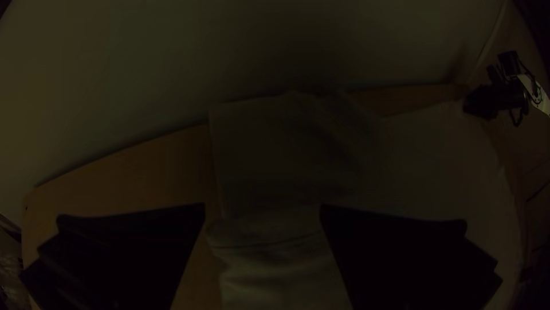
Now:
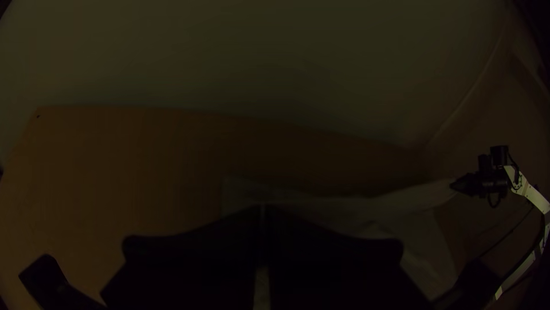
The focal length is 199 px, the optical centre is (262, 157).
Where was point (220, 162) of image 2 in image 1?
[235, 214]
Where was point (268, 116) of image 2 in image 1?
[294, 90]
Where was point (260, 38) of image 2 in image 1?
out of view
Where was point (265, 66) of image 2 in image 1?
[261, 17]
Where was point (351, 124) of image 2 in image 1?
[403, 69]
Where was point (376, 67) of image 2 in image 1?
out of view
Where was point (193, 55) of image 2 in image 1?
[134, 53]
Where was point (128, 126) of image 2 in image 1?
[100, 190]
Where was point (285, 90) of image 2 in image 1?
[307, 45]
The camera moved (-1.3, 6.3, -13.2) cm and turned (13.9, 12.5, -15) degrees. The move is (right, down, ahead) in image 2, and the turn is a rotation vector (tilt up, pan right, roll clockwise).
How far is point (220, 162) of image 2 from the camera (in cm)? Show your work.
In image 1: (235, 214)
Lens distortion: small
With the camera's turn undone = (235, 214) rotated by (-13.9, -12.5, 15) degrees = (160, 260)
Shift in y = 260 − 162 = 98 px
Pixels from centre = 260 − 157 = 103 px
Depth = (focal length × move down − pixels from centre × move ahead) / shift = (199 × 6.3 − 103 × (-13.2)) / 98 = (1253.7 − (-1359.6)) / 98 = 2613.3 / 98 = 26.7 cm
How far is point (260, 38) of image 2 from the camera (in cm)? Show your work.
In image 1: out of view, so can't triangulate
Depth ≈ 26.5 cm
